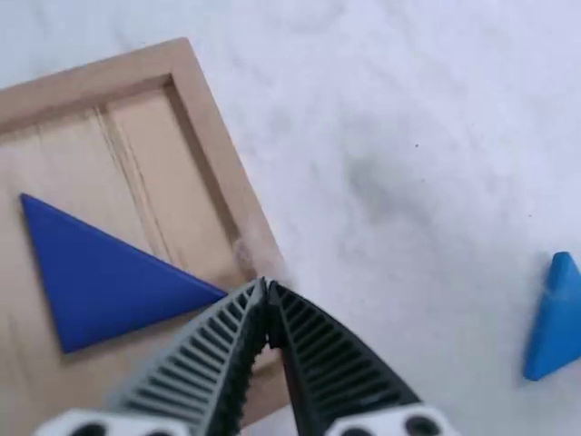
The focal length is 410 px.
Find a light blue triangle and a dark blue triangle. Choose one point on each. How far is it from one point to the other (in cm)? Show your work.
Light blue triangle: at (554, 318), depth ≈ 14.6 cm
Dark blue triangle: at (101, 282), depth ≈ 12.7 cm
Offset in the image plane ≈ 15.3 cm
Depth offset = 14.6 - 12.7 = 1.9 cm
Total distance = √(offset in the image plane² + depth offset²) = √(15.3² + 1.9²) = 15.4 cm
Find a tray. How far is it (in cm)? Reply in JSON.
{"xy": [213, 154], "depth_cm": 13.9}
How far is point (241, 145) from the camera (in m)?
0.142
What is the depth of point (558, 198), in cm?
16.1
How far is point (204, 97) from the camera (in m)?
0.140
